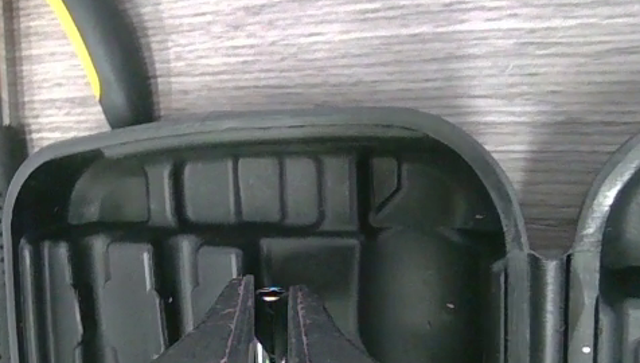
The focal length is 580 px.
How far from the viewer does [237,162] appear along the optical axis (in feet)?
0.531

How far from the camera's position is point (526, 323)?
0.398 ft

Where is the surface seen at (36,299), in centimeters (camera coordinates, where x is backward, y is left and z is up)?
(-16.6, 8.5, -3.5)

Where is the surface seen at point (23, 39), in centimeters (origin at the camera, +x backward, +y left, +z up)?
(-19.2, 9.9, 4.7)

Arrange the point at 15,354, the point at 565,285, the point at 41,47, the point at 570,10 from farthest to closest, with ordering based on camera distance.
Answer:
the point at 41,47
the point at 15,354
the point at 570,10
the point at 565,285

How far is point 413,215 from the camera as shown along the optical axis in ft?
0.492

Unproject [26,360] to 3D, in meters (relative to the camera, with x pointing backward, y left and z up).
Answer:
(-0.167, 0.090, -0.055)

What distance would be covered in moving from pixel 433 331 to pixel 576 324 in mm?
39

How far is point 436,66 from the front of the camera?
0.499 ft

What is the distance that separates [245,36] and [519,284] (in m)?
0.099

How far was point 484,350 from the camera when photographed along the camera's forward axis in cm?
14.3

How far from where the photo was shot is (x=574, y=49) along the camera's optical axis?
142mm

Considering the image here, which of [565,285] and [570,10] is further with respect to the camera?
[570,10]

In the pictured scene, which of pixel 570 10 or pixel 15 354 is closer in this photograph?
pixel 570 10

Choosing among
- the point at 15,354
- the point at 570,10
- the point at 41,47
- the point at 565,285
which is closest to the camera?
the point at 565,285

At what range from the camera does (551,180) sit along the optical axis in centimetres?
14.7

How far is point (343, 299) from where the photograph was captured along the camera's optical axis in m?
0.151

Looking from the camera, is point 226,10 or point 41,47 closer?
point 226,10

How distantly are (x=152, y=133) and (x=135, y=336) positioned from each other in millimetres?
59

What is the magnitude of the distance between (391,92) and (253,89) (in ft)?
0.130

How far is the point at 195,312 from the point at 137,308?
0.017 m

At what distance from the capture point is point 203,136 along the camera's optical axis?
141 millimetres

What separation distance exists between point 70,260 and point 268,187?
0.206 feet
